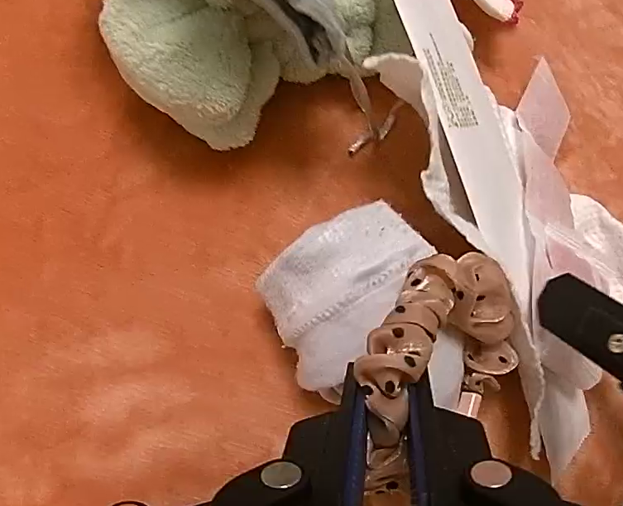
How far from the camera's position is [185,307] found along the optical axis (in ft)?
0.569

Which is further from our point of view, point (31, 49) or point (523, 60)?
point (523, 60)

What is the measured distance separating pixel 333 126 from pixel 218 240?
0.227 ft

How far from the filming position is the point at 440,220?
7.98 inches

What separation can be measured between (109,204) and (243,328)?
0.223ft

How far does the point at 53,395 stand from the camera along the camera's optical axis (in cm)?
15.4

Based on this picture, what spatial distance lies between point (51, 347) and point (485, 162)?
0.162 metres

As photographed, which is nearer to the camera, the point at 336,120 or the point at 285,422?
the point at 285,422

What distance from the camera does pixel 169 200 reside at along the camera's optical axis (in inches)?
7.26

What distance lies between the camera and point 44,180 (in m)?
0.177

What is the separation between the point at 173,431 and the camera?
160 mm

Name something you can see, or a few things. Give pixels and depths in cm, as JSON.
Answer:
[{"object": "scrunchie", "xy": [433, 319], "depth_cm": 11.7}]

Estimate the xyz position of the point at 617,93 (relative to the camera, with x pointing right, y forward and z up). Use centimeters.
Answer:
(18.3, 25.7, 9.8)

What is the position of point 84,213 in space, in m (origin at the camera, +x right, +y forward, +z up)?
(-0.085, 0.176, 0.014)

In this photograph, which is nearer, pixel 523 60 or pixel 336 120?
pixel 336 120

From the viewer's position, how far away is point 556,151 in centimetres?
21.7

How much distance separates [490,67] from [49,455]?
0.261m

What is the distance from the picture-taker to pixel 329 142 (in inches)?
8.12
